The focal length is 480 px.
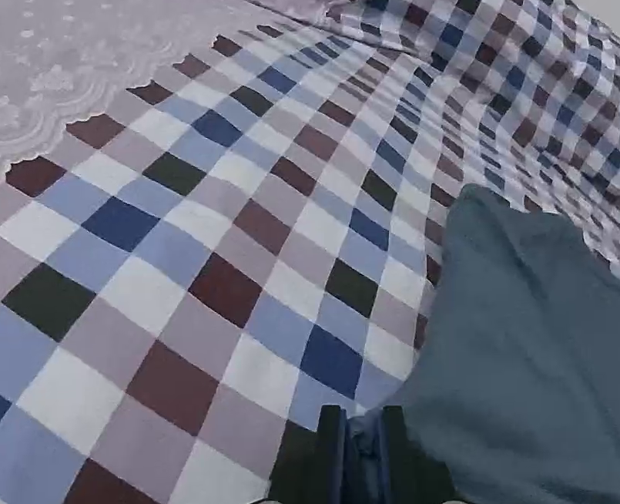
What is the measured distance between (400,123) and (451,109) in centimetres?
17.1

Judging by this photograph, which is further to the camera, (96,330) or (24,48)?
(24,48)

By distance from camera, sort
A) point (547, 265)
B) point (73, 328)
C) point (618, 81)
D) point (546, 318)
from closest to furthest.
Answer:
point (73, 328), point (546, 318), point (547, 265), point (618, 81)

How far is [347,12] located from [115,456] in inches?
20.86

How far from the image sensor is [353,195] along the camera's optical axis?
0.275 meters

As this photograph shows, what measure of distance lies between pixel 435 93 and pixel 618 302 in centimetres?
30.9

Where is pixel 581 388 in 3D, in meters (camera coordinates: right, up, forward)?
(0.164, -0.081, 0.245)

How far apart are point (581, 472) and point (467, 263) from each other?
13.8cm

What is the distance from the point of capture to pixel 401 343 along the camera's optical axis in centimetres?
20.8

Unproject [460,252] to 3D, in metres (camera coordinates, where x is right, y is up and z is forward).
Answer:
(0.091, 0.001, 0.278)

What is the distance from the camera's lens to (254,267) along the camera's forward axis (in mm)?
195

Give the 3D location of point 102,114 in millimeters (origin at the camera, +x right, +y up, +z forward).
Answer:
(-106, 71, 219)

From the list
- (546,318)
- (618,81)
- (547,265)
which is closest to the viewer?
(546,318)

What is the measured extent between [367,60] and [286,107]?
0.733ft

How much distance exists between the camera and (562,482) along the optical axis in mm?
182

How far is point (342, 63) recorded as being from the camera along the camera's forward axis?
433mm

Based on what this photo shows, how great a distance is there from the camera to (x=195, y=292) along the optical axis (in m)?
0.170

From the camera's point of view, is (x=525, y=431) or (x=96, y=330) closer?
(x=96, y=330)

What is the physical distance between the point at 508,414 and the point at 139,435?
0.164m

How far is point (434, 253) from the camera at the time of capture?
27.6 cm

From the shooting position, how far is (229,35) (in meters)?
0.351

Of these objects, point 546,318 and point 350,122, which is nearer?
point 546,318

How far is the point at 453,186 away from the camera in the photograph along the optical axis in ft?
1.168
